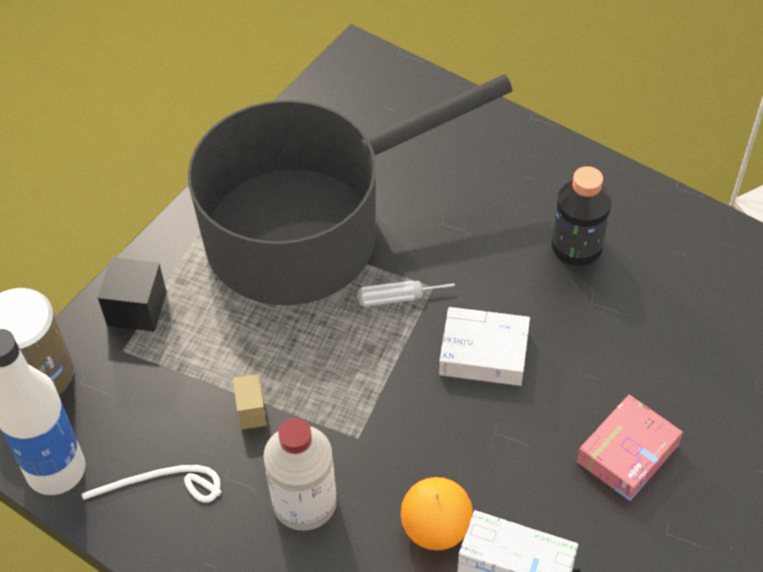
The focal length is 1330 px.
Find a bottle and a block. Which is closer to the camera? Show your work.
Bottle: pixel (300, 475), depth ≈ 121.8 cm
Block: pixel (133, 294), depth ≈ 140.1 cm
Comparison: 121.8 < 140.1
Answer: bottle
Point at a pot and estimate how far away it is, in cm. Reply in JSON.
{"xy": [299, 194], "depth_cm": 154.0}
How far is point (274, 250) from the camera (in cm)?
136.9
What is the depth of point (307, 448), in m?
1.210
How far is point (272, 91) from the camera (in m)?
2.705
